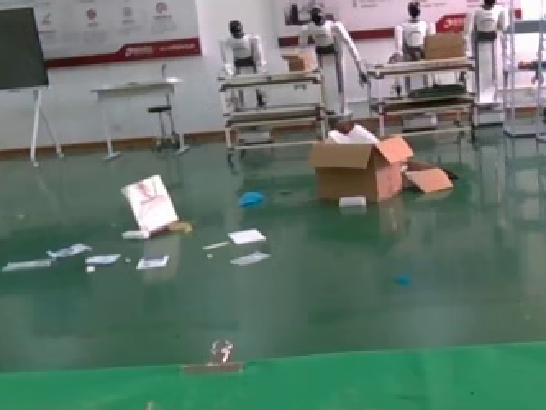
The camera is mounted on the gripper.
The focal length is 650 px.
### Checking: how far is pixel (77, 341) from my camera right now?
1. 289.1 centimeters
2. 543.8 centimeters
1.

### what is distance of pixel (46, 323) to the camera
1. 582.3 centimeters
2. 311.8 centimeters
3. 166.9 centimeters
2.

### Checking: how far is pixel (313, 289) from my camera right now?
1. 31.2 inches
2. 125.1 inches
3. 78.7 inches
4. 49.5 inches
2.

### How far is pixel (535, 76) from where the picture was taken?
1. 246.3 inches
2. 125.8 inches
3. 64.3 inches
1.

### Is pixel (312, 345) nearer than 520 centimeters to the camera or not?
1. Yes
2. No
1.

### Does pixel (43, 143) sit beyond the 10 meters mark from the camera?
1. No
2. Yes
1.

